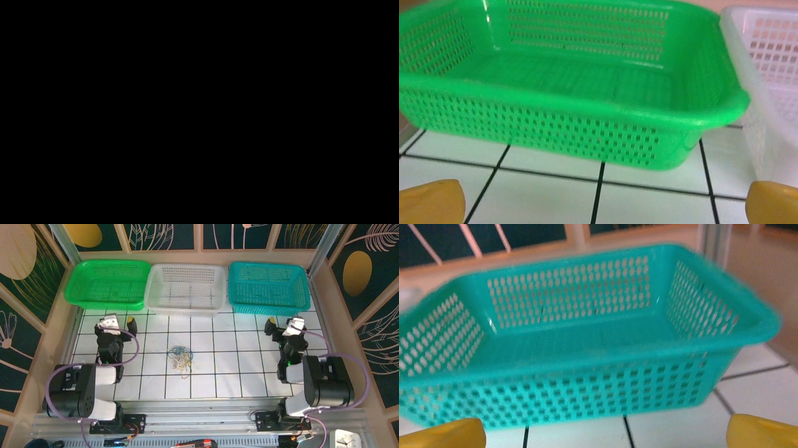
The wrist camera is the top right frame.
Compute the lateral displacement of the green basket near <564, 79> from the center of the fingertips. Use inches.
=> About 2.0 inches left.
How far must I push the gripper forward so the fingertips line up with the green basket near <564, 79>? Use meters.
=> The green basket near <564, 79> is 0.294 meters ahead.
